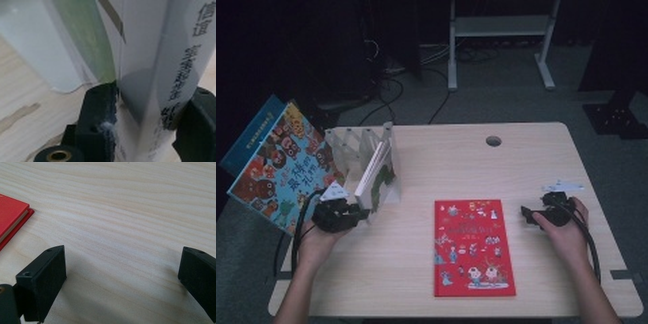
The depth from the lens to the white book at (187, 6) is 54 mm.
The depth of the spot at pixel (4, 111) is 162 mm.
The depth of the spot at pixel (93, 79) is 172 mm.
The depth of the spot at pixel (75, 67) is 177 mm.
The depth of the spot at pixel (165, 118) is 88 mm.
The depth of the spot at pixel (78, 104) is 165 mm.
